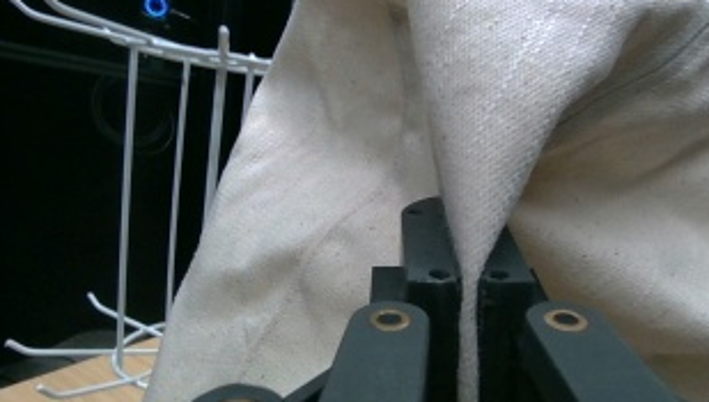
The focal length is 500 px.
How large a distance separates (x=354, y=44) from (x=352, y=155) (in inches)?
1.37

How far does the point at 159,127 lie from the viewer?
5.367 feet

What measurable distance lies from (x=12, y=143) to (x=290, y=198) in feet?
4.780

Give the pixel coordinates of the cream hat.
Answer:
(558, 141)

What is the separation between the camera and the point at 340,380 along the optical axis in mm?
59

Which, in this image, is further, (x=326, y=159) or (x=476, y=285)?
(x=326, y=159)

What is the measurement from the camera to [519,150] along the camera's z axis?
8.8cm

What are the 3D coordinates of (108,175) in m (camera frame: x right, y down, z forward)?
(-0.731, -0.075, 1.571)

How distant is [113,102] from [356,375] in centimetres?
163.5

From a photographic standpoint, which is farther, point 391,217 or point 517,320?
point 391,217

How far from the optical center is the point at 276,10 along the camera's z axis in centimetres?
187.1

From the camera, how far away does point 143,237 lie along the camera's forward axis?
1.717 meters

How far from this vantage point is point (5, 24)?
1250mm

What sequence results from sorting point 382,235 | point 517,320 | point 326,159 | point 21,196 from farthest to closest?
point 21,196 → point 326,159 → point 382,235 → point 517,320

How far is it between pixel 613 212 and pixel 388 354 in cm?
8.4

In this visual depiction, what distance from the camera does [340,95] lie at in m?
0.163

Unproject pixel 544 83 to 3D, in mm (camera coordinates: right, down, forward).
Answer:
(35, -21, 88)

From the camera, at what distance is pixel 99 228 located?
5.254 ft
